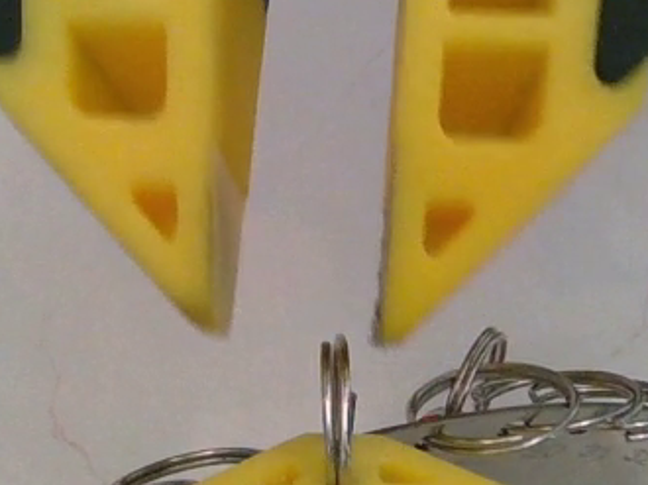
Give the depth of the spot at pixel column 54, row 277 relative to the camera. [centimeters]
Roughly 30.7 cm from the viewpoint.
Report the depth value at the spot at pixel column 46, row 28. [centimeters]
The spot at pixel column 46, row 28 sits about 7.9 cm away.
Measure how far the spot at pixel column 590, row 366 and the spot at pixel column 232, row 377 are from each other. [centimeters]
The distance is about 11.8 cm.
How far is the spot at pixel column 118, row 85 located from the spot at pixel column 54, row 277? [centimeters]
They're about 23.6 cm apart.
